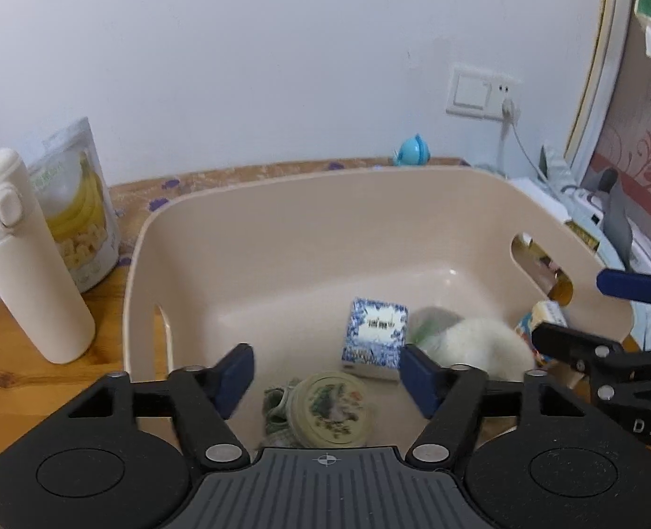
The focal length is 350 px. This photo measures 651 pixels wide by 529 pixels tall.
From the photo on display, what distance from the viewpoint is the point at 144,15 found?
32.2 cm

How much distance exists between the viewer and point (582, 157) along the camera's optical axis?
0.646m

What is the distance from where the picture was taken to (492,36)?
0.459m

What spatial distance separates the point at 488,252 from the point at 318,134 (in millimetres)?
324

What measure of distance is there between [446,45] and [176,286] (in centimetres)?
52.5

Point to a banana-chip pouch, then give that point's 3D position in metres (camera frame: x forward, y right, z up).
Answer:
[80, 194], at (0.275, -0.238, 0.068)

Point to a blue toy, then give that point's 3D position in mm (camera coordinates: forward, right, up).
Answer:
[414, 150], at (473, 127, 163)

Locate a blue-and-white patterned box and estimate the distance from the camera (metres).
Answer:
(374, 335), 0.263 metres

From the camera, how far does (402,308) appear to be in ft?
0.930

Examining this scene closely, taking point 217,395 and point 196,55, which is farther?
point 196,55

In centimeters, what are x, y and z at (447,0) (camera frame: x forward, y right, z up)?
(40.6, 18.9, 40.9)

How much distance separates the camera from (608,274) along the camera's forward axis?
17.2 cm

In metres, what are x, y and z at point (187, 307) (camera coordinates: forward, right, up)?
(0.255, -0.107, -0.033)

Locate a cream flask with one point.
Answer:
(14,250)

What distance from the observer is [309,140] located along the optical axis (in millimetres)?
519

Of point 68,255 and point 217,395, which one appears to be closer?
point 217,395

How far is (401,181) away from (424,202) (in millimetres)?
36

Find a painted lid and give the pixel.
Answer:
[334, 408]

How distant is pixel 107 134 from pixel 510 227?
0.521 metres

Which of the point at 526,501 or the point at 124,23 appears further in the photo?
the point at 124,23

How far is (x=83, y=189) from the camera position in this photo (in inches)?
10.96

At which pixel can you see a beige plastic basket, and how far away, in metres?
[284,184], 0.245 metres

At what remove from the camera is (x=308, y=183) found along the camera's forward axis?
252mm
